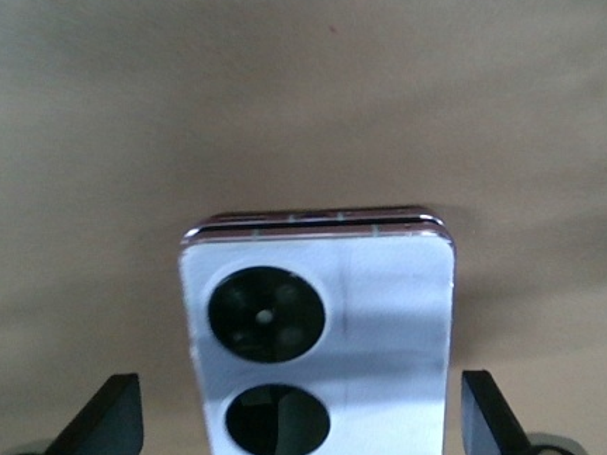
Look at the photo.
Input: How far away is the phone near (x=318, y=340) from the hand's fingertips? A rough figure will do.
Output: 0.02 m.
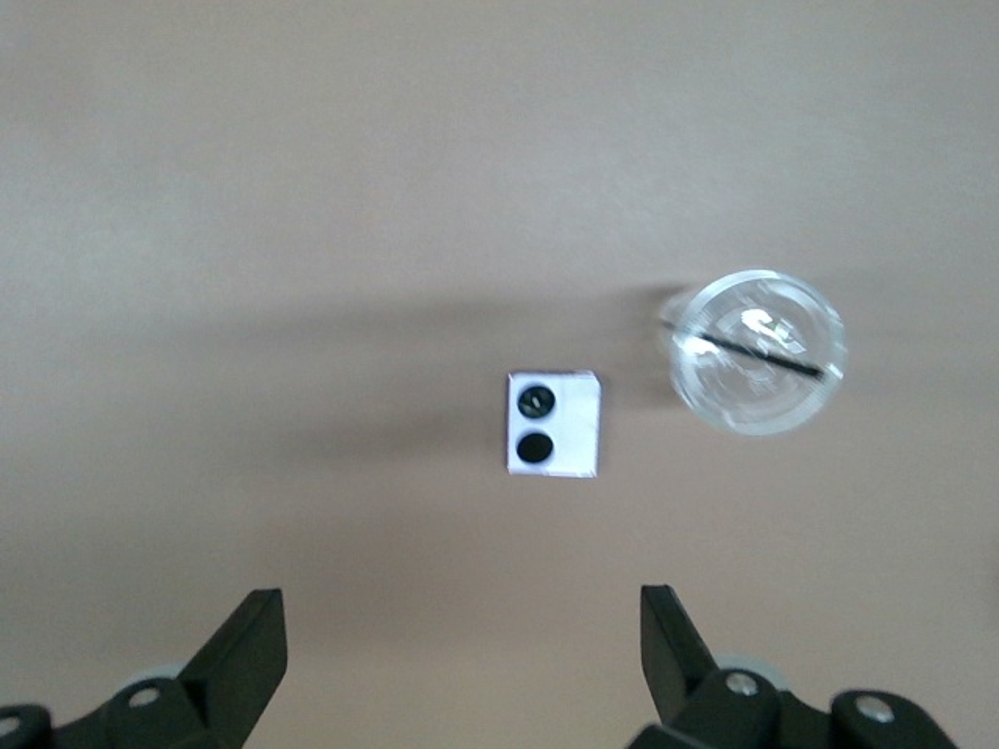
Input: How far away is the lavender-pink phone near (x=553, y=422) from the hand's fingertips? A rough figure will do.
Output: 0.34 m.
